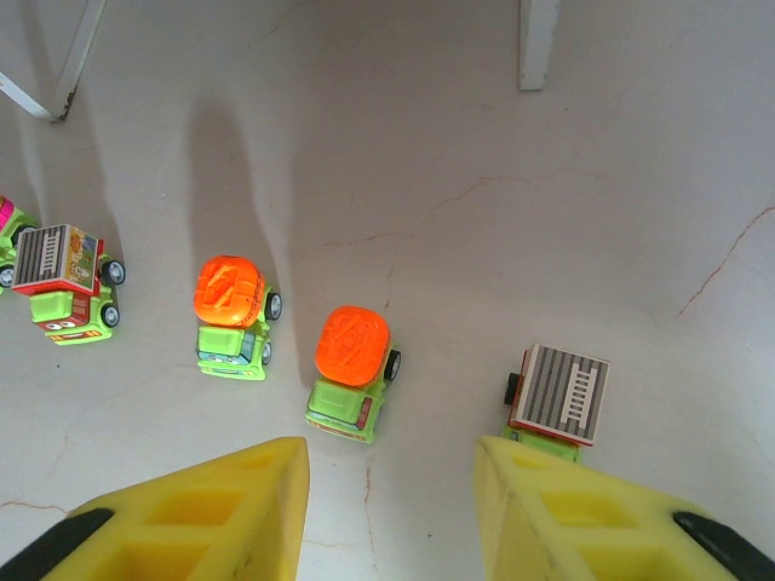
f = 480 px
- Switching this landscape shot to portrait by rotating it 90 degrees to the left, is the orange-topped car near [351, 369] above or below the grey-topped car near [557, 400]?
= below
- Would denying that the orange-topped car near [351, 369] is to the right of the grey-topped car near [557, 400] be a mistake?
= no
